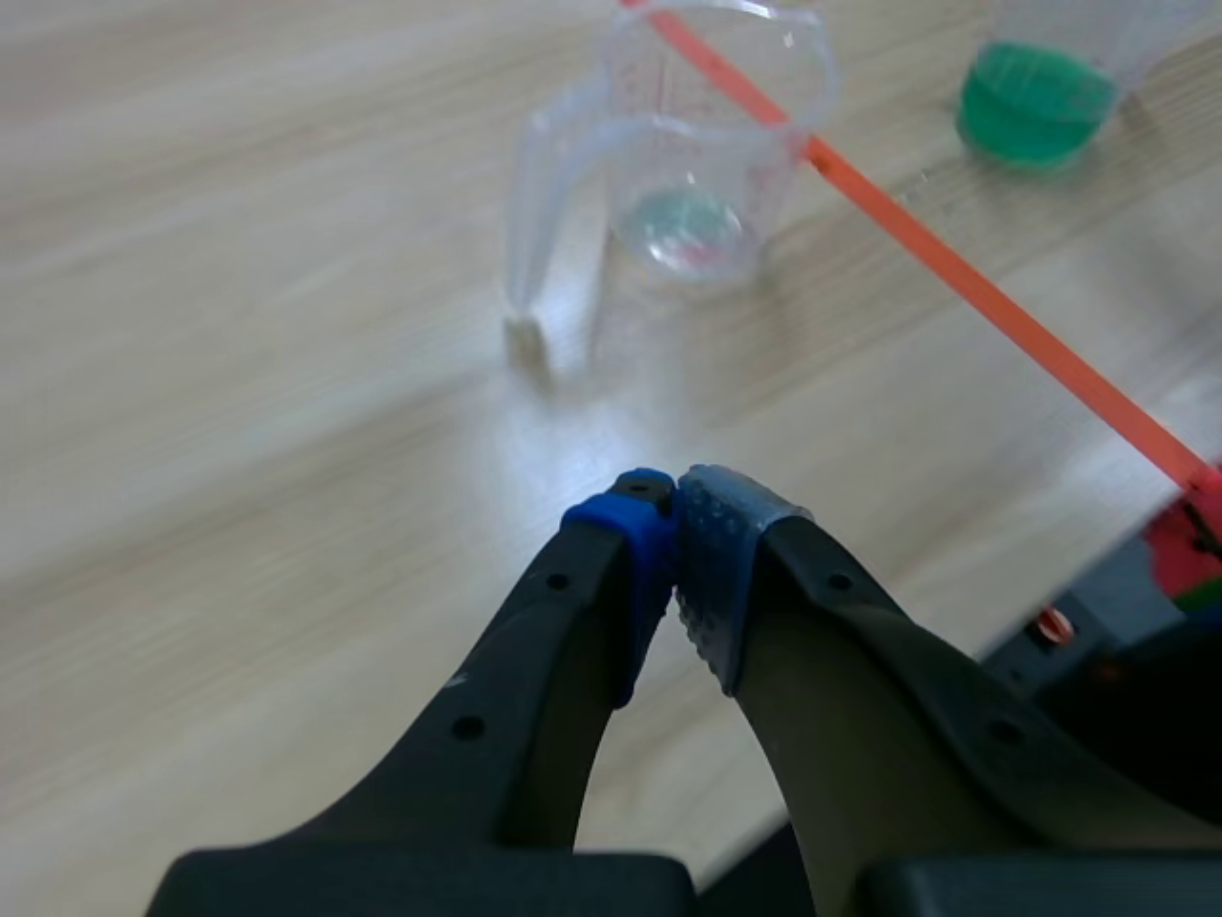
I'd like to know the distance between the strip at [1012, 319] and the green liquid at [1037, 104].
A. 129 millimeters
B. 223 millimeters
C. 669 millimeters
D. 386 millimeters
A.
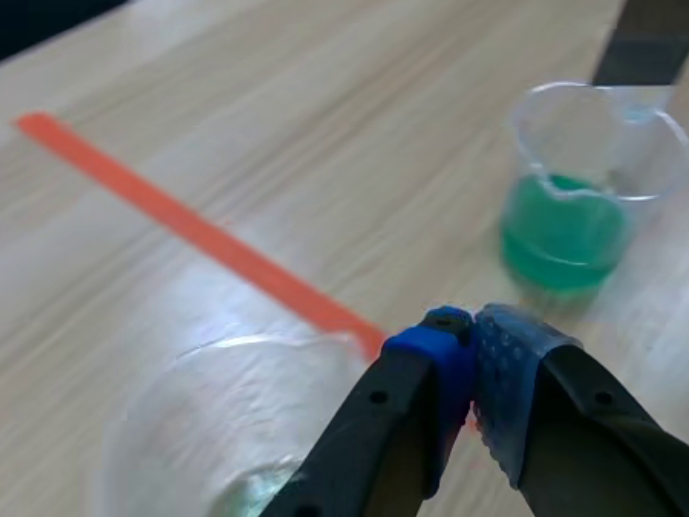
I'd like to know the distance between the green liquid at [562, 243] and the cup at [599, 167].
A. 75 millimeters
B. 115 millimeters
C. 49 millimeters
A.
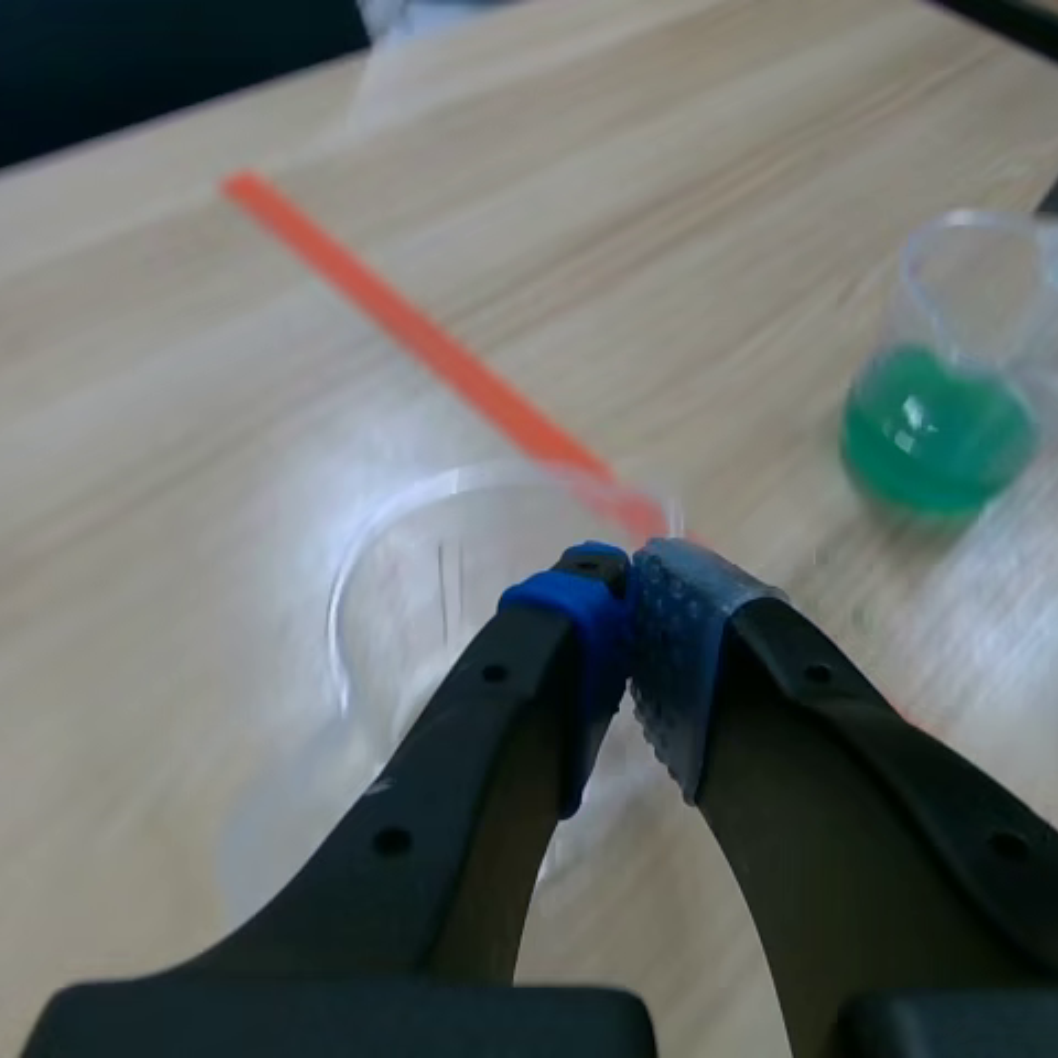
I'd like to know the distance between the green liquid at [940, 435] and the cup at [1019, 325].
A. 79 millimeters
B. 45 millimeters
A.
